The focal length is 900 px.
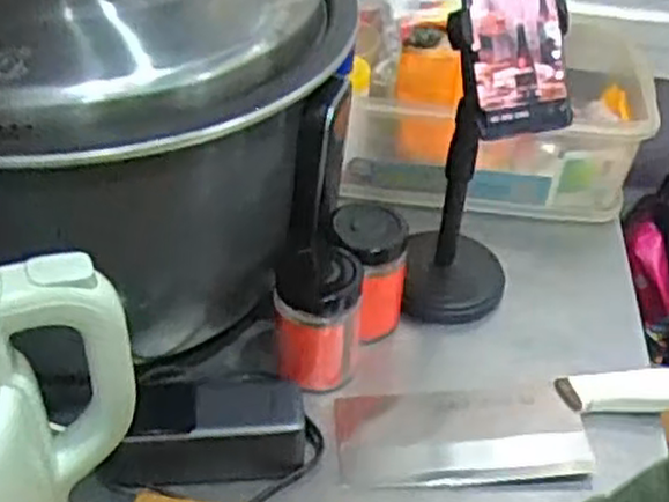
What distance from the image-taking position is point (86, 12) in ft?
1.942

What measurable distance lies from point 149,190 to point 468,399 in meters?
0.296

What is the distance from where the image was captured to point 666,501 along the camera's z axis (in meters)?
0.376

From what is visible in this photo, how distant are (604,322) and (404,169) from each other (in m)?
0.237

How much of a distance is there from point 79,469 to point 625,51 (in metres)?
0.780

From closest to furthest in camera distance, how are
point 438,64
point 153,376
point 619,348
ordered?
point 153,376 < point 619,348 < point 438,64

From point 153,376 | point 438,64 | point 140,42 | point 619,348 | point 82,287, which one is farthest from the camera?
point 438,64

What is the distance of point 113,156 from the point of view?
51.1 centimetres

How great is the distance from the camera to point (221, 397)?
0.628 meters

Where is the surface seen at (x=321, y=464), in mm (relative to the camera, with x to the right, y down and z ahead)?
(-9, 153, 635)

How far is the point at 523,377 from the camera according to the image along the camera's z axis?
71.9cm

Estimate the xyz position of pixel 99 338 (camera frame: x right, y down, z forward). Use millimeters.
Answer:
(-118, 44, 450)

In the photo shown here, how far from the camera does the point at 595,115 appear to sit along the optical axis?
3.125 ft

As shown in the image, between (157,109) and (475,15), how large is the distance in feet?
0.729

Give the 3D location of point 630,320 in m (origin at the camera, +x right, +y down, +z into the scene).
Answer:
(0.262, 0.062, 0.792)

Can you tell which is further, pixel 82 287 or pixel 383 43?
pixel 383 43

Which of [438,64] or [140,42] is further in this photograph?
[438,64]

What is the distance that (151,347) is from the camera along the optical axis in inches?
27.08

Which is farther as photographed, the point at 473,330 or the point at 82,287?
the point at 473,330

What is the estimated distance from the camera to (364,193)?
0.884 meters

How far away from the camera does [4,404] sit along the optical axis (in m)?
0.443

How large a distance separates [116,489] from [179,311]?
146 millimetres

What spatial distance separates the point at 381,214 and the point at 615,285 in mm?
253
